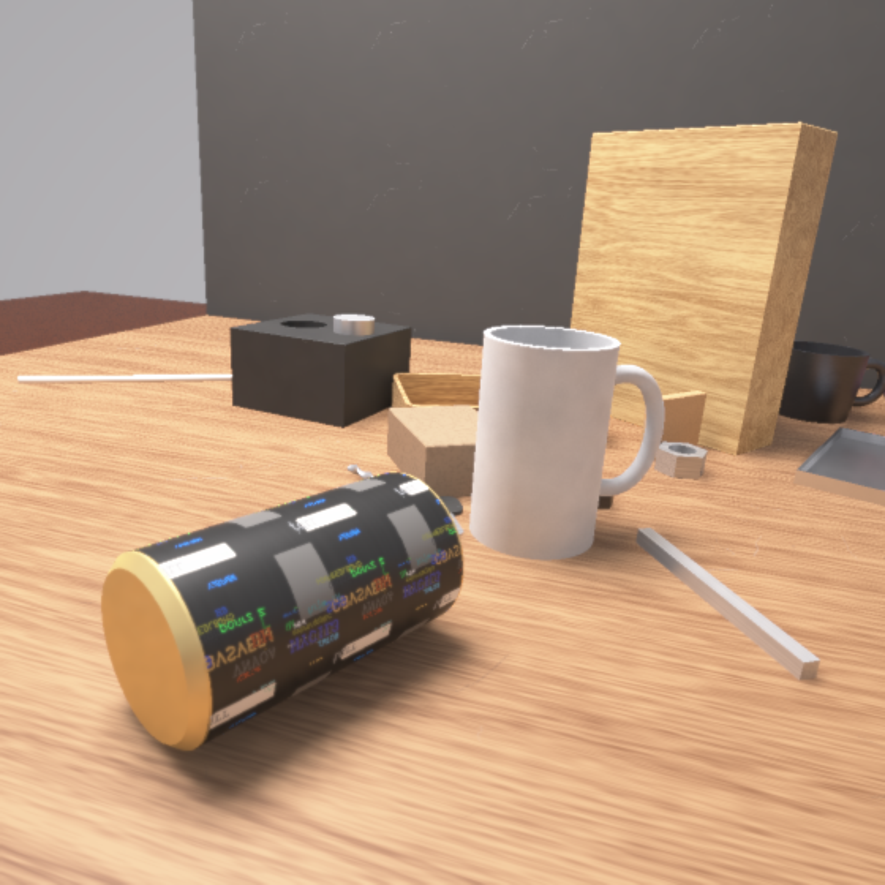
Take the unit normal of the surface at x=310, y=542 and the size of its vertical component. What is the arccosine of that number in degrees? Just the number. 30
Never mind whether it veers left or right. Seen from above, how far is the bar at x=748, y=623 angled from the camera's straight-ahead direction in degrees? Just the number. 17
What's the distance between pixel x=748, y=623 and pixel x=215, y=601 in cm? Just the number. 23.1
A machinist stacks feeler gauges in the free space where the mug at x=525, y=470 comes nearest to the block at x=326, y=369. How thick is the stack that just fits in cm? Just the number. 18.6
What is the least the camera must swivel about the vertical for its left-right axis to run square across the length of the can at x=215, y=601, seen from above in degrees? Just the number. 41
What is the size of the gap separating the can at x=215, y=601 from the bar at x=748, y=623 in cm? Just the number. 12.9
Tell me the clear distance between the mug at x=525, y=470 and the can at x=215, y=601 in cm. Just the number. 7.6
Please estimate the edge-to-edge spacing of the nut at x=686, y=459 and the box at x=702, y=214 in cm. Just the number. 5.6
